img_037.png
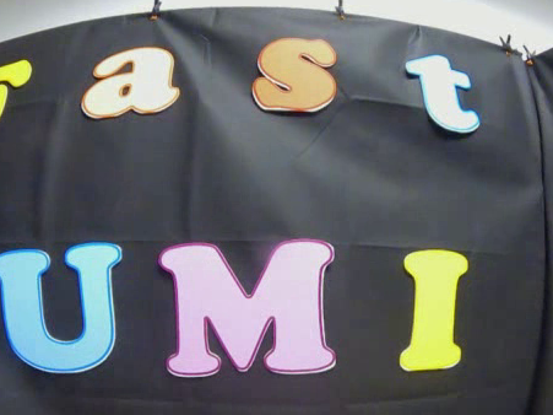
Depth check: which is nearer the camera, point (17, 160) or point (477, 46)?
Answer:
point (17, 160)
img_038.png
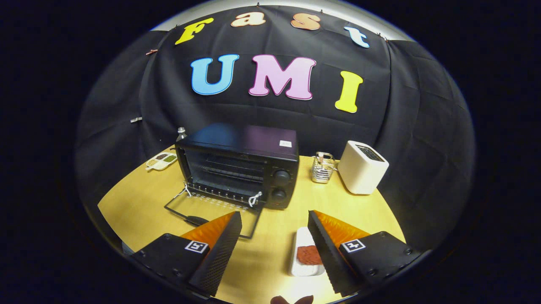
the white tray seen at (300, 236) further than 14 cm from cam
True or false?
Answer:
true
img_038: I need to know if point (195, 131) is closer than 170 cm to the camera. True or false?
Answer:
true
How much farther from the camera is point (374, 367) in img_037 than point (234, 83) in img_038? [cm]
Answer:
10.2
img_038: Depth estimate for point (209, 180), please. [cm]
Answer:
42.9
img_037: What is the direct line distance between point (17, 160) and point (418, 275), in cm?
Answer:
97.2
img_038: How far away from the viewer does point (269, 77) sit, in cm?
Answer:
62.4
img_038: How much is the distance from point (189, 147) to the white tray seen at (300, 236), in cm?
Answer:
35.0
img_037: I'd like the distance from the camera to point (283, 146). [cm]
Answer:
86.3
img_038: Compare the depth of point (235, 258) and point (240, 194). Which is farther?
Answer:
point (240, 194)
